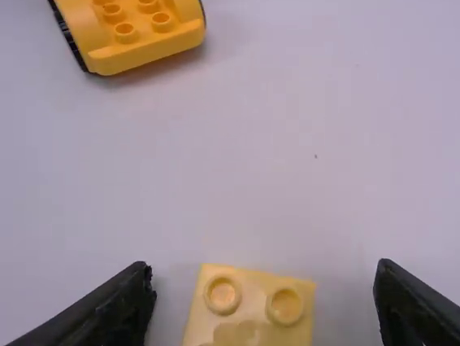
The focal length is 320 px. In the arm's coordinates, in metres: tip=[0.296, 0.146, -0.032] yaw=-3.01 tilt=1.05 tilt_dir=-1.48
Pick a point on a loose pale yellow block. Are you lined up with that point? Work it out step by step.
Loose pale yellow block: pixel (253, 309)
Going straight down, the gripper lands at: (263, 279)
Error right in the image ≈ -0.003 m
Error up in the image ≈ -0.010 m
Image right, in the arm's axes = (cos(yaw), sin(yaw)) = (cos(-3.01), sin(-3.01)) = (-0.991, -0.131)
Image up, in the arm's axes = (-sin(yaw), cos(yaw)) = (0.131, -0.991)
Move = error right · image right + error up · image up = -0.003 · (-0.991, -0.131) + (-0.010) · (0.131, -0.991) = (0.002, 0.010) m
New position = tip + move = (0.296, 0.146) + (0.002, 0.010) = (0.298, 0.156) m
Length of the move = √(0.002² + 0.010²) = 0.010 m
Lined up (within 0.02 m)? 0.010 < 0.02, so yes
